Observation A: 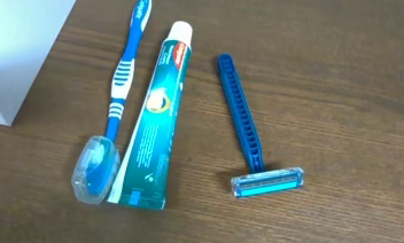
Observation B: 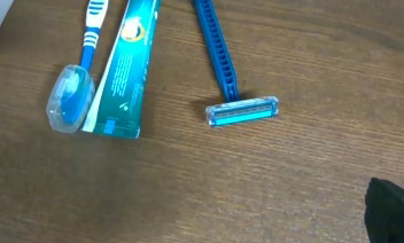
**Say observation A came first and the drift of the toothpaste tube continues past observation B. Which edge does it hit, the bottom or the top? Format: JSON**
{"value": "the top"}

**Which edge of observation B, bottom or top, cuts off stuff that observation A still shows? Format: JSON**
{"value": "top"}

